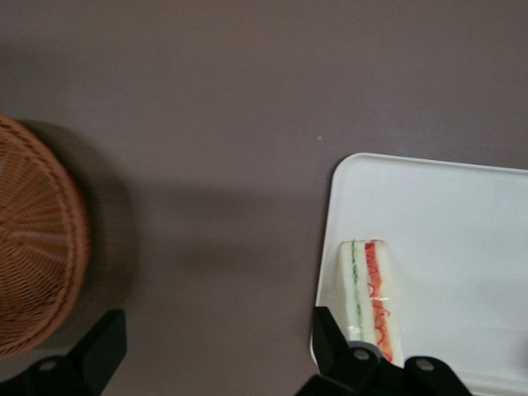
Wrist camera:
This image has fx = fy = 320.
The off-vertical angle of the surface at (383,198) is 90 deg.
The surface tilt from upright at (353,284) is 23 deg.
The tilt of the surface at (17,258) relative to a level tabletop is 3 deg.
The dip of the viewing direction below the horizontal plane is 83 deg.
